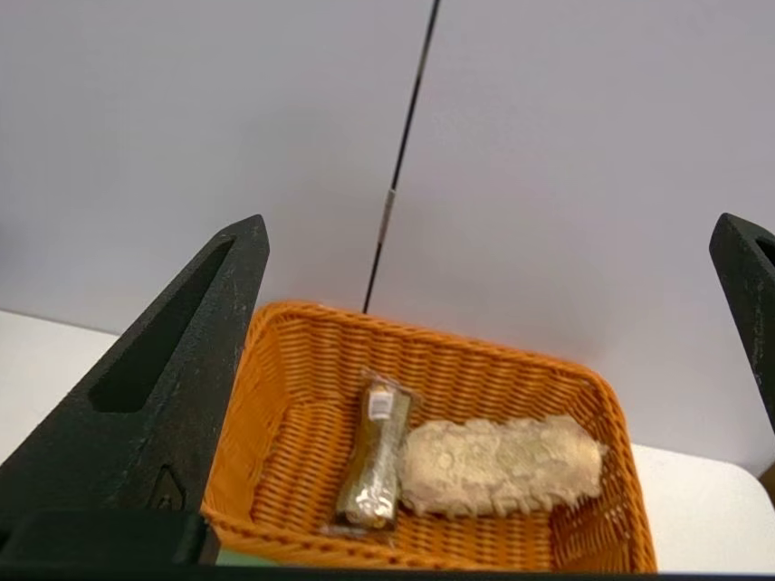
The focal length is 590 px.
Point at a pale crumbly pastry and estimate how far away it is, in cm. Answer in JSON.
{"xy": [500, 463], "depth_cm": 42.2}
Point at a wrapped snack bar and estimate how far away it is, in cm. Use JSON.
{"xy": [377, 454], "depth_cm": 41.5}
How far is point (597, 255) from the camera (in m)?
0.430
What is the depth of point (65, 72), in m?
0.373
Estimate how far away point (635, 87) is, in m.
0.355
